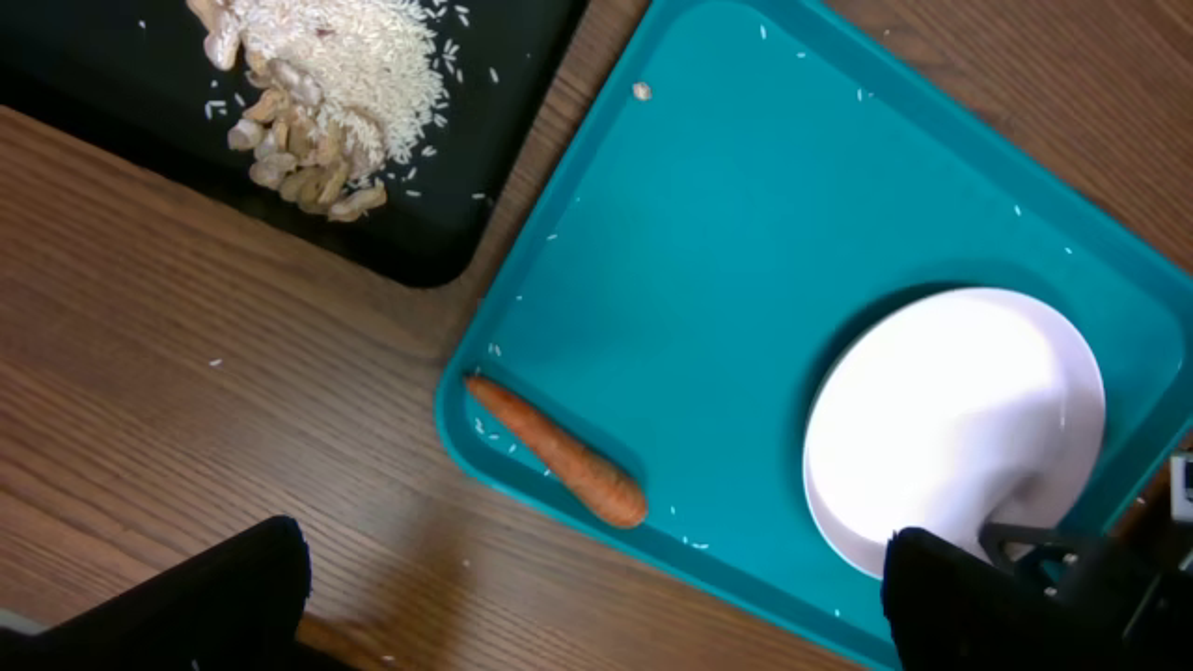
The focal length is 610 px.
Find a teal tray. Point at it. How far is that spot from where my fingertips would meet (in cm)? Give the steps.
Where the fingertips would meet: at (592, 551), depth ≈ 9.5 cm
Teal tray: at (789, 196), depth ≈ 32.8 cm
Forward = object depth − fingertip depth = 32.8 − 9.5 = 23.3 cm
Right of the fingertips ≈ 10.4 cm
Down from the fingertips ≈ -11.0 cm
Distance = √(forward² + right² + down²) = √(23.3² + 10.4² + (-11.0)²) = 27.8 cm
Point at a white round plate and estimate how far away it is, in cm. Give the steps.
Position in the image: (955, 437)
Edges: (804, 453), (1104, 400)
Apparent size = √((1104 − 804)² + (453 − 400)²) = 305 px
Physical size ≈ 18.5 cm
Distance = focal length × physical size ÷ apparent size = 610 × 18.5 ÷ 305 = 37.0 cm
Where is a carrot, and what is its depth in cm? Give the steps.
Position in the image: (606, 491)
Edges: (500, 385), (640, 523)
Apparent size = √((640 − 500)² + (523 − 385)²) = 197 px
Physical size ≈ 11.0 cm
Distance = focal length × physical size ÷ apparent size = 610 × 11.0 ÷ 197 = 34.1 cm
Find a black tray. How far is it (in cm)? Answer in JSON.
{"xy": [109, 77], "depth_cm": 28.7}
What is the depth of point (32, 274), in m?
0.304
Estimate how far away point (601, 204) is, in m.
0.320
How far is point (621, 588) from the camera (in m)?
0.379
